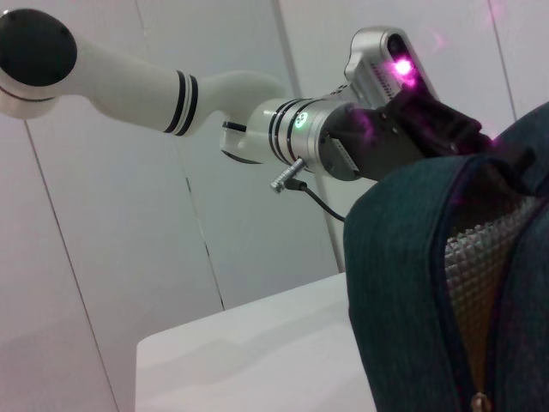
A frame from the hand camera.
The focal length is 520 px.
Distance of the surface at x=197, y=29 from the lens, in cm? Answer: 135.7cm
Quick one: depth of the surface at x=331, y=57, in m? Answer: 1.128m
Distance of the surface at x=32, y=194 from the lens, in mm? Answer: 1401mm
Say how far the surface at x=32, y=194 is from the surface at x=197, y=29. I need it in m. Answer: 0.621m
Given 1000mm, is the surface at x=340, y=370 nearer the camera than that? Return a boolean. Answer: True
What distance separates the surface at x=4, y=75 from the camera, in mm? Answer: 395mm
